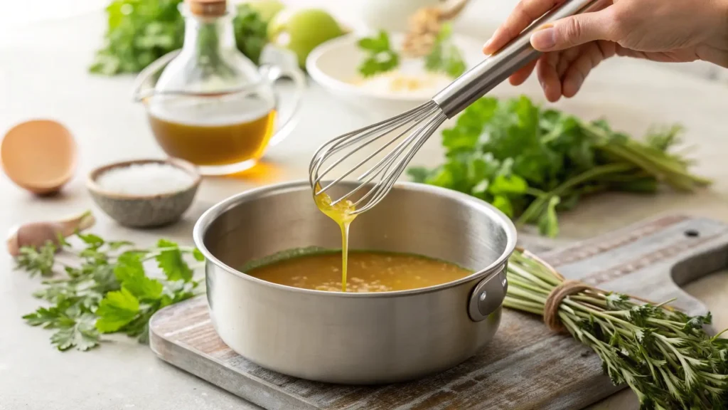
- Does the width of the green apple seen at (302,30) exceed 0.12 m?
A. No B. Yes
- A.
- Where along the depth axis is the white bowl seen at (345,65), counting from the camera?
A. 1.95 m B. 1.23 m
- B.
